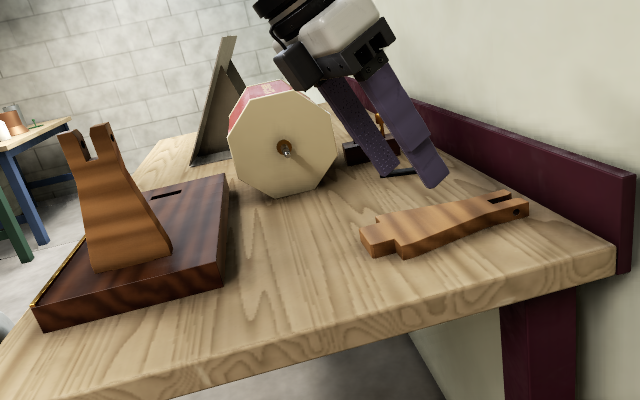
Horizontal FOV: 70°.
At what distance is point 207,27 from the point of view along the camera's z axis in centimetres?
410.4

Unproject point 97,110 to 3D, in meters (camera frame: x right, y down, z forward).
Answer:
(-2.043, -0.822, 4.179)

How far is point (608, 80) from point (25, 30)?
462.4 centimetres

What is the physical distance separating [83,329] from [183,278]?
11.7 centimetres

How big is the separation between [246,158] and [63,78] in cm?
409.6

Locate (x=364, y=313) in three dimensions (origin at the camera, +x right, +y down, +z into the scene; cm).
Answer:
(4.1, 10.5, 41.9)

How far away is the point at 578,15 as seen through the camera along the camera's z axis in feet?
1.46

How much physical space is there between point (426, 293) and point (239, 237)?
0.978 ft

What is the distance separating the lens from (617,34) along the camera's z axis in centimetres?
40.6

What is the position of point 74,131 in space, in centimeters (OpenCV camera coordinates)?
(-26.1, -7.3, 48.4)

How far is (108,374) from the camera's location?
1.342 ft

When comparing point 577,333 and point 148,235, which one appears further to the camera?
point 577,333

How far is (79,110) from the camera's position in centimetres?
415.3

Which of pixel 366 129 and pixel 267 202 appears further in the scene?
pixel 267 202

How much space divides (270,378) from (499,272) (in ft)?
4.09

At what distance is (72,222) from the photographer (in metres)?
3.54

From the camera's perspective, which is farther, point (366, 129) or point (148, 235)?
point (148, 235)

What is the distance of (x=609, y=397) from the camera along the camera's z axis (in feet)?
1.79

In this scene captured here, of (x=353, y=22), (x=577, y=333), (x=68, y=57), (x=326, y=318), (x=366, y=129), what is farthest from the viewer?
(x=68, y=57)

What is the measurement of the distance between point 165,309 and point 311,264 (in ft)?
0.55

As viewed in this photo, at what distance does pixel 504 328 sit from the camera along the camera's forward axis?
1.807 ft

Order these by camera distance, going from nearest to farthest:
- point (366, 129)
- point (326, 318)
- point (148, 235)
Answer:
point (326, 318) → point (366, 129) → point (148, 235)

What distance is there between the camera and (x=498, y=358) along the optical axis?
2.792 feet
